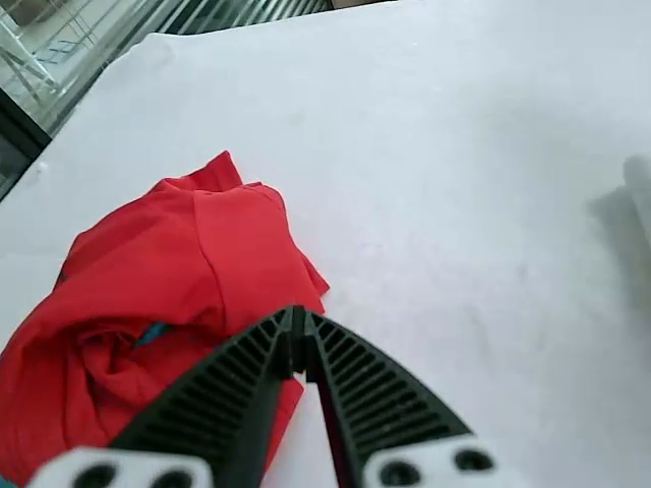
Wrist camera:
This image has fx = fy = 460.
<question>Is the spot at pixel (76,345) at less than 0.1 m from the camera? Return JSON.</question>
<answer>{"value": false}</answer>
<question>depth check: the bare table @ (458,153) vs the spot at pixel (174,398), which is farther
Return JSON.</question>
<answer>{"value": "bare table @ (458,153)"}</answer>
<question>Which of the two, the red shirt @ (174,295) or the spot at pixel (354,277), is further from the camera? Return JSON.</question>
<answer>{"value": "spot at pixel (354,277)"}</answer>
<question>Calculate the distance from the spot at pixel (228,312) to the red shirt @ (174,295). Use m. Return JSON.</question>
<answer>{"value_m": 0.027}</answer>
